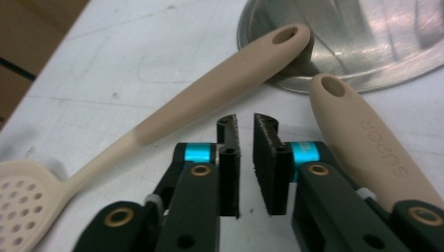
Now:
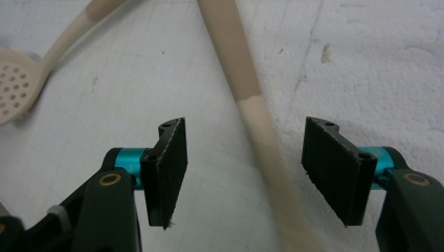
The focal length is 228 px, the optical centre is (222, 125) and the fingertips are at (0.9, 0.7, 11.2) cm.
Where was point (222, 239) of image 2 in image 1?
out of view
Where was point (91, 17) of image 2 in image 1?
[139, 141]
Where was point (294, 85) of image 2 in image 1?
out of view
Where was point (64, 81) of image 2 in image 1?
[87, 213]
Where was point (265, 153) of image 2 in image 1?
out of view
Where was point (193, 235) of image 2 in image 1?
out of view
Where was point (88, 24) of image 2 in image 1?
[134, 149]
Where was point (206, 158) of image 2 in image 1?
out of view
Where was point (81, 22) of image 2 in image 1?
[125, 146]
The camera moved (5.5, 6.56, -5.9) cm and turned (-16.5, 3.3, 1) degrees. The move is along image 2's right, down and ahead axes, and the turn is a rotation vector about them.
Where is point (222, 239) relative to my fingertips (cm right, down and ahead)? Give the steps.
Same point in image 1: out of view, so can't triangulate
Depth by eye ≈ 12.9 cm
Right of the camera = (x − centre x) × depth / focal length = (222 − 222) × 12.9 / 228 = 0.0 cm
Down from the camera = (y − centre y) × depth / focal length = (239 − 125) × 12.9 / 228 = 6.5 cm
Offset = (right, down, depth) − fingertips = (0.0, 6.5, 12.9) − (0.9, 0.7, 11.2) = (-0.9, 5.8, 1.7) cm
If I closed now, would that point be between the fingertips? no
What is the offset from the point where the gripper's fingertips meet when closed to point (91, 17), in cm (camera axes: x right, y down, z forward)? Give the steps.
Same point in image 1: (139, 141)
Lens distortion: small
Corrected for the turn = (139, 141) rotated by (16.5, -3.3, -1) degrees = (121, 76)
Shift in y = 76 − 17 = 59 px
Pixels from centre = 76 − 125 = -49 px
Depth = (focal length × move down − pixels from centre × move ahead) / shift = (228 × 6.56 − (-49) × (-5.9)) / 59 = (1495.68 − 289.1) / 59 = 1206.58 / 59 = 20.5 cm
Right of the camera ≈ -11.9 cm
Down from the camera ≈ -9.8 cm
Offset = (right, down, depth) − fingertips = (-11.9, -9.8, 20.5) − (0.9, 0.7, 11.2) = (-12.8, -10.5, 9.3) cm
If I closed now, would that point be between the fingertips? no
